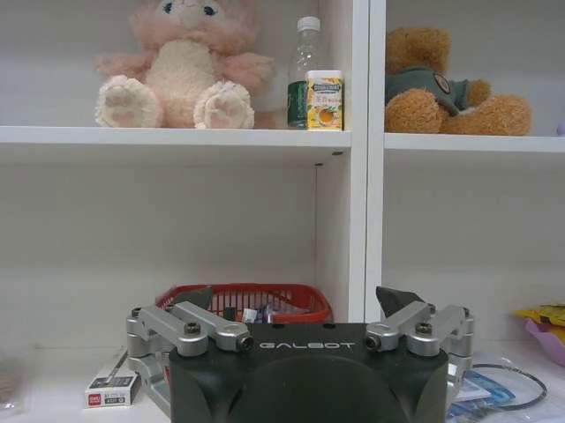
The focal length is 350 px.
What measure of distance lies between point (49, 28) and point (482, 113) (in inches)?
27.59

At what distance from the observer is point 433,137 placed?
39.4cm

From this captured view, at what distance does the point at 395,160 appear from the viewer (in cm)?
50.9

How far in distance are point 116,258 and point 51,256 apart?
0.369 ft

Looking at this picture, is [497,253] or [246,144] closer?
[246,144]

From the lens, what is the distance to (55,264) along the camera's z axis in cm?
60.8

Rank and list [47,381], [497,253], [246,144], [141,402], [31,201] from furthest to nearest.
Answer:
1. [497,253]
2. [31,201]
3. [47,381]
4. [141,402]
5. [246,144]

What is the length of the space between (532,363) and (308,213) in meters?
0.447

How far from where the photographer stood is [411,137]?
39.3 cm

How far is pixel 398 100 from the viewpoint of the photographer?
413 millimetres

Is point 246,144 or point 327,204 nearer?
point 246,144

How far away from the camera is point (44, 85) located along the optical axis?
593 mm

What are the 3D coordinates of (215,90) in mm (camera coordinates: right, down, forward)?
(-72, -144, 400)

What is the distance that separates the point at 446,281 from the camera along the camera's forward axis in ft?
2.140

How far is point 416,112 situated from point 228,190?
13.42 inches

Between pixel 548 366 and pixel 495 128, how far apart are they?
1.354 feet

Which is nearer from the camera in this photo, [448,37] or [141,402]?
[141,402]

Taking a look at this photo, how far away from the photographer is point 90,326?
2.020ft

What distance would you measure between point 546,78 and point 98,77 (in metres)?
0.819

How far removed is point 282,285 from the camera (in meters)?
0.621

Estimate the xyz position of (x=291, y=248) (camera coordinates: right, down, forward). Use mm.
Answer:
(25, 64, 631)

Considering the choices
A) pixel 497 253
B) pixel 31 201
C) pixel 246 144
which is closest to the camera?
pixel 246 144

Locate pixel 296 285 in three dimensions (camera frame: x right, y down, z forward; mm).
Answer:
(33, 129, 617)
